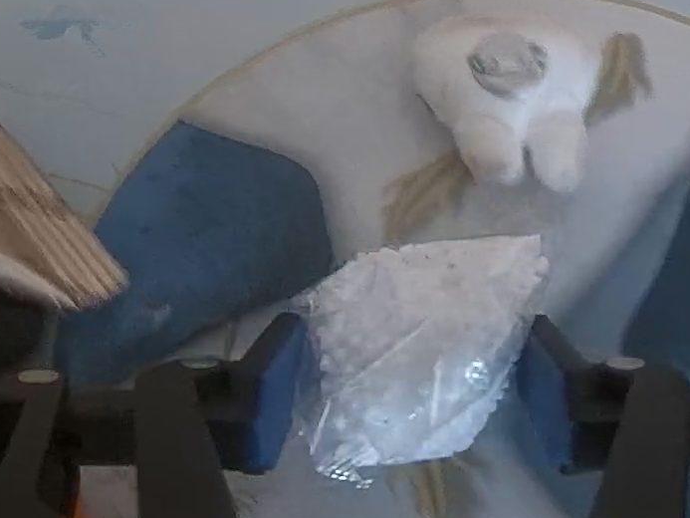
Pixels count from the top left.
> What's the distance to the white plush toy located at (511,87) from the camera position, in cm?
17.9 centimeters
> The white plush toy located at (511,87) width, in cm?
4.4 centimeters
